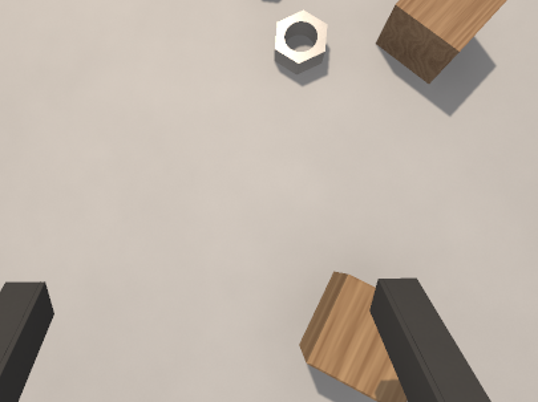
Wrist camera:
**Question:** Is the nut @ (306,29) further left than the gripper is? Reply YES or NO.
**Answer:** NO

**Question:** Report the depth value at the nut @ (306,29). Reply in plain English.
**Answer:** From where the picture was taken, the nut @ (306,29) is about 8.9 inches away.

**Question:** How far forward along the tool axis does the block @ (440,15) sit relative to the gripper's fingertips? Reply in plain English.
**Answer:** The forward offset of the block @ (440,15) from the gripper's fingertips along the gripper's axis is 5.0 inches.

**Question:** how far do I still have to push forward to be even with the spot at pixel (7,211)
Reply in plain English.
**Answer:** The gripper's remaining advance to be level with the spot at pixel (7,211) is 4.8 inches.

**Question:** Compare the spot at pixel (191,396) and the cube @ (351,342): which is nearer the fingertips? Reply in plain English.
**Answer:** Of the spot at pixel (191,396) and the cube @ (351,342), the one closer to the gripper's fingertips is the cube @ (351,342).

